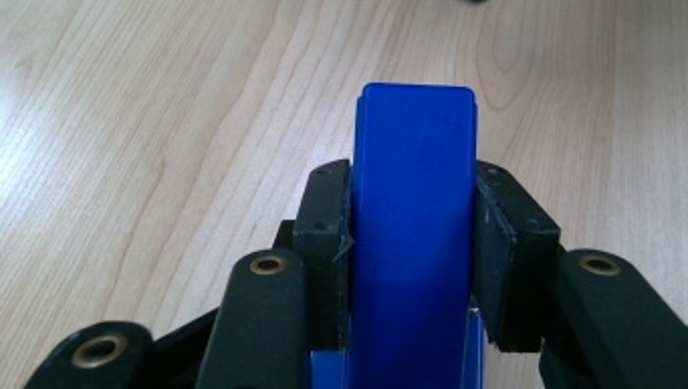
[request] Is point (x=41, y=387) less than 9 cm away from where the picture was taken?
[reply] yes
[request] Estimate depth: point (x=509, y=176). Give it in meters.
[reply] 0.092 m
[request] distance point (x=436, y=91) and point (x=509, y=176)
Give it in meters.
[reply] 0.024 m
